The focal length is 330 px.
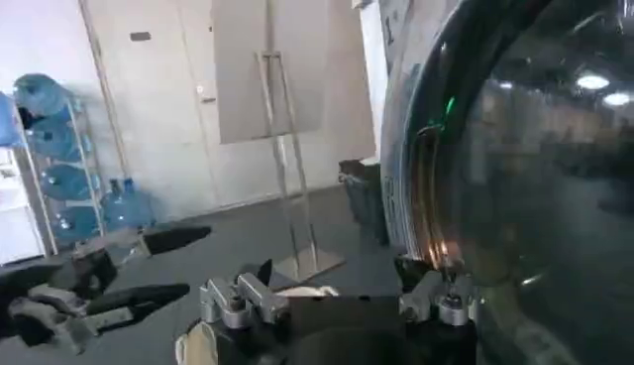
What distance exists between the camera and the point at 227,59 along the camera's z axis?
1.28 m

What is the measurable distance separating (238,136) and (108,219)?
1.83m

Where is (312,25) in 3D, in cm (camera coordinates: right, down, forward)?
(-3.7, -72.2, 144.5)

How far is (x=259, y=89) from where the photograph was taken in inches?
55.29

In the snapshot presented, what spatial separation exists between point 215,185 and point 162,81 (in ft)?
3.31

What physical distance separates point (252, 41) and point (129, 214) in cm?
192.8

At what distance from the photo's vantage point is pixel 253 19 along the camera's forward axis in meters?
1.29

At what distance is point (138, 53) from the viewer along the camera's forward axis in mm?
2726

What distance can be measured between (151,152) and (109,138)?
0.33 meters

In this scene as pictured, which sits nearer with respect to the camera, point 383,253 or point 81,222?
point 383,253

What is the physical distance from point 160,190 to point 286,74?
2.02 m

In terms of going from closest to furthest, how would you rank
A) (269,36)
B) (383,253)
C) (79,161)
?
1. (269,36)
2. (383,253)
3. (79,161)

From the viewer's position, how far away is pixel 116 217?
8.374ft

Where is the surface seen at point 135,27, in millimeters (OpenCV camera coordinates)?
(-1541, -1337, 2692)

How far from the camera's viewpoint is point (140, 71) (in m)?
2.75

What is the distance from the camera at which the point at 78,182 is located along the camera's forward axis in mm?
2576

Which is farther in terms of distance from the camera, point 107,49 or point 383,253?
point 107,49

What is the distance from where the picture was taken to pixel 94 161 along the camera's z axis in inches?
106.54

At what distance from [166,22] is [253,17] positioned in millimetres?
1962

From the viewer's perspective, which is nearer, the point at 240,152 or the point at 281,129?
the point at 281,129

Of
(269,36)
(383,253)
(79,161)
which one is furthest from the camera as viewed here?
(79,161)

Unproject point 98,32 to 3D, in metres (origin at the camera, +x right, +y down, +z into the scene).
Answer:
(-1.790, -1.257, 2.610)

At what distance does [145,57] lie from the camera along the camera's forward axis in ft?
9.02
